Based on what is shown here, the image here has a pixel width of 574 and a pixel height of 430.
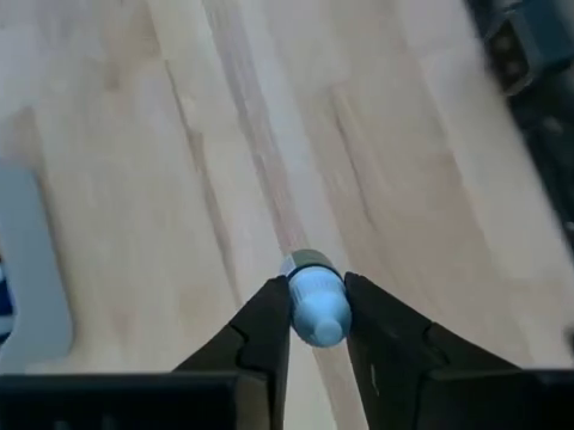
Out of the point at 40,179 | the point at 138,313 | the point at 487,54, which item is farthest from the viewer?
the point at 40,179

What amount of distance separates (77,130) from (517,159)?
13.88 inches

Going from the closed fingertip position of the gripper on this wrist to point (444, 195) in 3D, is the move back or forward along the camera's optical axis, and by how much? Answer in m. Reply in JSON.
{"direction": "forward", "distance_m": 0.163}

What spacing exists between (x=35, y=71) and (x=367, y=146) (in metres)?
0.31

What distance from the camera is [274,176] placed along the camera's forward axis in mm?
298

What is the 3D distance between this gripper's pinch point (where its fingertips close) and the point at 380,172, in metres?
0.19

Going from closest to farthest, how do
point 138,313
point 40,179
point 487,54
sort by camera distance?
point 487,54, point 138,313, point 40,179

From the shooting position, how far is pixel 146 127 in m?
0.33

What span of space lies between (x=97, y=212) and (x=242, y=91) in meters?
0.16

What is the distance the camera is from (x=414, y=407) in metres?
0.06

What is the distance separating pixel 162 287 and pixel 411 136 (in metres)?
0.23

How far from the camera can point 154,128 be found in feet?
1.06

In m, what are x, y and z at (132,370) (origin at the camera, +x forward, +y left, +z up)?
(0.312, 0.127, -0.128)

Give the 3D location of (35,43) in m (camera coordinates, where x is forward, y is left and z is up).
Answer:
(0.356, 0.237, 0.161)

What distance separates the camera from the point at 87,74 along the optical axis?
0.34 meters

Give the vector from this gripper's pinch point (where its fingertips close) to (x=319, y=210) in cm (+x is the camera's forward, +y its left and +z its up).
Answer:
(18.0, -1.7, 2.3)

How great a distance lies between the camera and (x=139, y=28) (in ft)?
1.09

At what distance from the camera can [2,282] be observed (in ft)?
1.02

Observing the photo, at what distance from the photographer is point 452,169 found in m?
0.27

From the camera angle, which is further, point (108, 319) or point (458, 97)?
point (108, 319)

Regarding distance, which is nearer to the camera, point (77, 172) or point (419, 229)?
point (419, 229)

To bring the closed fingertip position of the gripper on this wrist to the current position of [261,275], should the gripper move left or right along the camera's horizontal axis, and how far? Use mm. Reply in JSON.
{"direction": "left", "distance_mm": 27}

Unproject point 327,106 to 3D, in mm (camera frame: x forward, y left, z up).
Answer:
(294, -30, 82)

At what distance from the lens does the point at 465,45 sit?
0.907 feet

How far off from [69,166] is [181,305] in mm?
161

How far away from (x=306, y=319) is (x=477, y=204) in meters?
0.22

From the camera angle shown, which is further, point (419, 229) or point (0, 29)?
point (0, 29)
